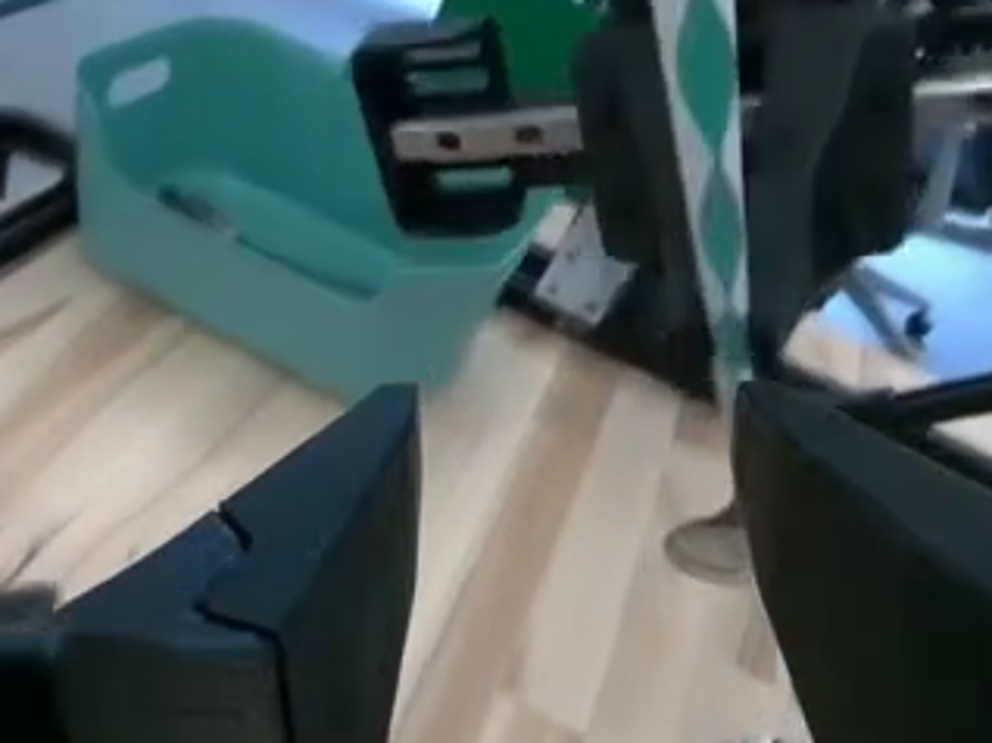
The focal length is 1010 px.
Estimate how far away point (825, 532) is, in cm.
8.4
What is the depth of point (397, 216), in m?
0.267
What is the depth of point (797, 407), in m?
0.098
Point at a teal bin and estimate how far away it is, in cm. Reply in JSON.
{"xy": [313, 291], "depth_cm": 56.2}
